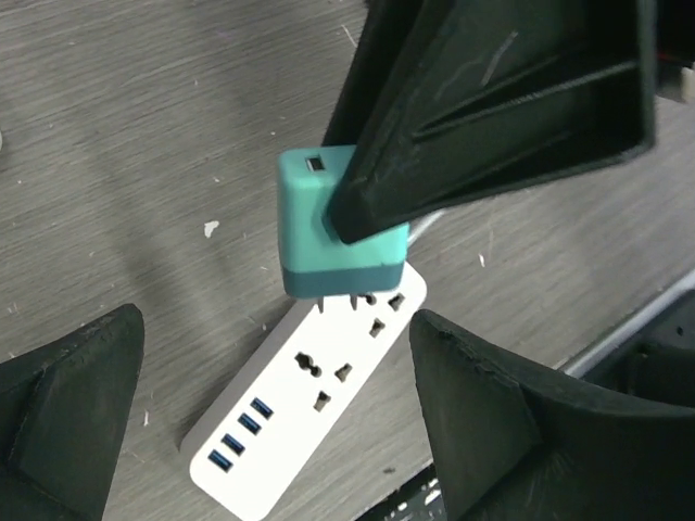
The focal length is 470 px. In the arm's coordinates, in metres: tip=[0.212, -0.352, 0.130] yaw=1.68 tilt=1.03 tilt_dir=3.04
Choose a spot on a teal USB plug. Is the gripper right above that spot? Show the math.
Teal USB plug: at (329, 268)
Going straight down, the gripper lands at: (209, 320)
Error right in the picture ~ 0.015 m
Error up in the picture ~ 0.015 m
Picture right, in the arm's axes = (cos(yaw), sin(yaw)) = (cos(1.68), sin(1.68)) = (-0.109, 0.994)
Picture up, in the arm's axes = (-sin(yaw), cos(yaw)) = (-0.994, -0.109)
Move = error right * picture right + error up * picture up = 0.015 * (-0.109, 0.994) + 0.015 * (-0.994, -0.109) = (-0.017, 0.013) m
Goal = tip + move = (0.212, -0.352) + (-0.017, 0.013) = (0.195, -0.339) m
Length of the move = sqrt((-0.017)**2 + 0.013**2) = 0.021 m
Lined up (within 0.02 m)? 0.021 >= 0.02, so no
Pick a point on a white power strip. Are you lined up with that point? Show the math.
White power strip: at (253, 440)
Going straight down, the gripper lands at: (209, 320)
Error right in the picture ~ 0.018 m
Error up in the picture ~ -0.058 m
Picture right, in the arm's axes = (cos(yaw), sin(yaw)) = (cos(1.68), sin(1.68)) = (-0.109, 0.994)
Picture up, in the arm's axes = (-sin(yaw), cos(yaw)) = (-0.994, -0.109)
Move = error right * picture right + error up * picture up = 0.018 * (-0.109, 0.994) + (-0.058) * (-0.994, -0.109) = (0.056, 0.024) m
Goal = tip + move = (0.212, -0.352) + (0.056, 0.024) = (0.268, -0.328) m
Length of the move = sqrt(0.056**2 + 0.024**2) = 0.061 m
Lined up (within 0.02 m)? 0.061 >= 0.02, so no
